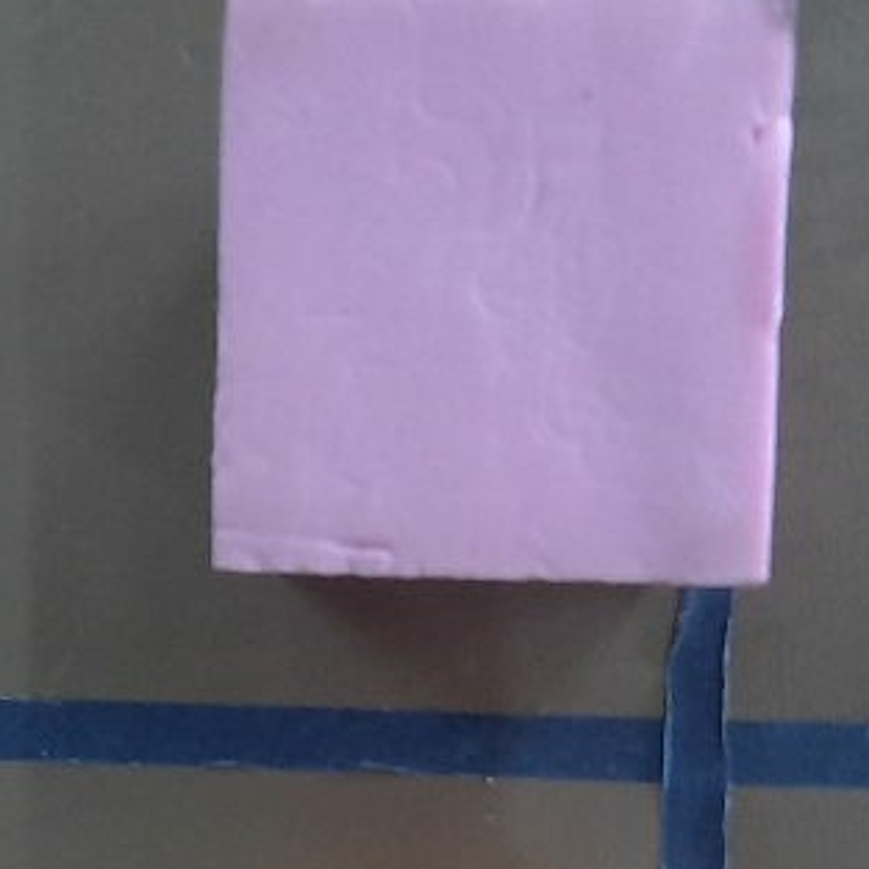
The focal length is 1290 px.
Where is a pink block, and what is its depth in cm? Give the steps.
Pixel: (498, 290)
Opposite edges: (218, 273), (784, 288)
Span in the image = √((784 − 218)² + (288 − 273)²) = 566 px
Real span ≈ 6.0 cm
Depth = focal length × real span ÷ span in the image = 1290 × 6.0 ÷ 566 = 13.7 cm
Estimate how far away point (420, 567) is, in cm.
13.8
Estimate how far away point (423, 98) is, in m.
0.137
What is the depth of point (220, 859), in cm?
19.9
